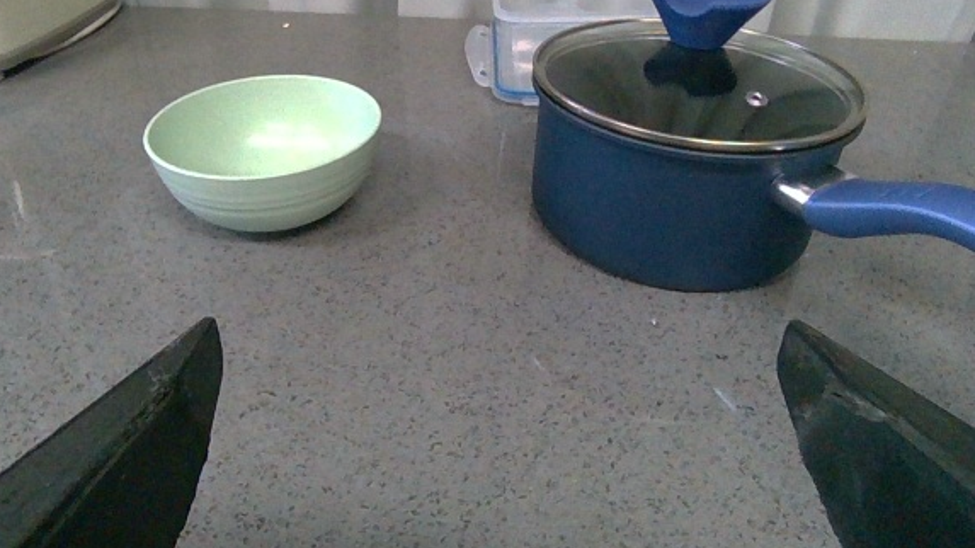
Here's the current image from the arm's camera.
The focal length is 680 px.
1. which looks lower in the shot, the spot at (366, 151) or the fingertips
the fingertips
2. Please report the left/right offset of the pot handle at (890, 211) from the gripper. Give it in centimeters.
right by 17.0 centimetres
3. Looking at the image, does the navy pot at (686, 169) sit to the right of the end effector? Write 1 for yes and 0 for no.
1
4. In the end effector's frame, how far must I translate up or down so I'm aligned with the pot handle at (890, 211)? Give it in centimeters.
down by 7.0 centimetres
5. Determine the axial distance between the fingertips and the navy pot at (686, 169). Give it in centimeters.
19.2 centimetres
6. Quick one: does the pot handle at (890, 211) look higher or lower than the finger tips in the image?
higher
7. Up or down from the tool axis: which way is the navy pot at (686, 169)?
down
